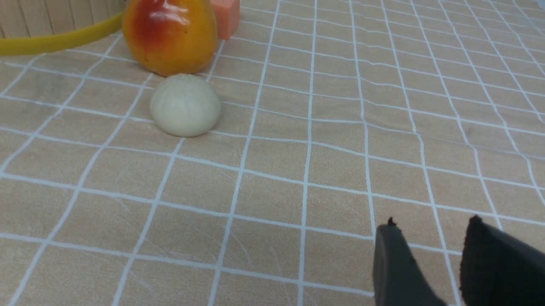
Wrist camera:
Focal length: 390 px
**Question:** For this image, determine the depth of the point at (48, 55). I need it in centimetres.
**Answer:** 34.6cm

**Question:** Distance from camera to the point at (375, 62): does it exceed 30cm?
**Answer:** yep

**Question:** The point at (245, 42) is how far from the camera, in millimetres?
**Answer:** 418mm

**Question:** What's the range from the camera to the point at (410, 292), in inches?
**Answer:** 3.2in

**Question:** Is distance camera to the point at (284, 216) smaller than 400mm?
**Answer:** yep

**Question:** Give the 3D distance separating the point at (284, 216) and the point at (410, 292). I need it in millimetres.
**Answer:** 180mm

